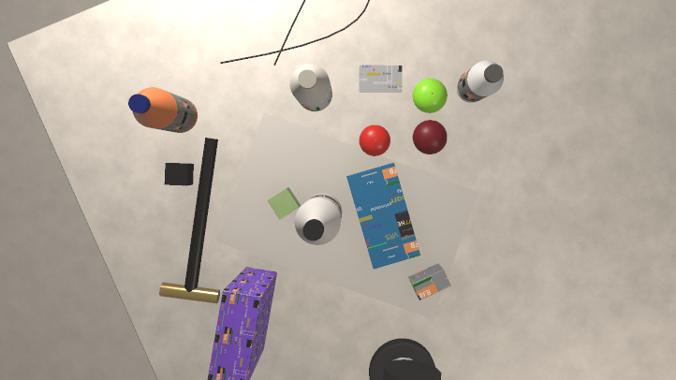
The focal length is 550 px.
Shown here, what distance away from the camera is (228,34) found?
1.09m

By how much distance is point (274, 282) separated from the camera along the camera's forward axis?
1.09m

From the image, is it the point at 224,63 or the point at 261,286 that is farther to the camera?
the point at 224,63

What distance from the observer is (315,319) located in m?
1.11

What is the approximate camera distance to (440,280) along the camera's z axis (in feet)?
3.41

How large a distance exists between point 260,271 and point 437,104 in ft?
1.54

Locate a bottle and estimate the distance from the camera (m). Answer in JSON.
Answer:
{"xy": [319, 219], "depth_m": 0.834}

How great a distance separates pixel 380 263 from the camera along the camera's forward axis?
1068 millimetres

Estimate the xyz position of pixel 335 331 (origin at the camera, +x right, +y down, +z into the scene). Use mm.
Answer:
(-4, 283, 1113)

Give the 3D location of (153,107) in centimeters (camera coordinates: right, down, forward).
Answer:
(-29.9, -13.4, 90.9)

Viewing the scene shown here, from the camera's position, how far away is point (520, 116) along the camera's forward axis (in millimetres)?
1085

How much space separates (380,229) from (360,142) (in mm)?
172

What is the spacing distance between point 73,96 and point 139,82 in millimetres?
129

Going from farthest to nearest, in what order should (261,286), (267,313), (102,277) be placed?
(102,277) → (267,313) → (261,286)

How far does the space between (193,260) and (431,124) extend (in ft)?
1.73

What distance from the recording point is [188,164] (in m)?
1.07

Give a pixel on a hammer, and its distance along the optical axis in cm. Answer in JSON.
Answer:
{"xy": [198, 236], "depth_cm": 108.4}

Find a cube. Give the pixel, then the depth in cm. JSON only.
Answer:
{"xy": [179, 174], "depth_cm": 106.2}

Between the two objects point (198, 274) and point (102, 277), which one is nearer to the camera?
point (198, 274)

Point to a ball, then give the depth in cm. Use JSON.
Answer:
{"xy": [430, 137], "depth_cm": 102.5}

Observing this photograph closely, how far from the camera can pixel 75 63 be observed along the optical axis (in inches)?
43.23
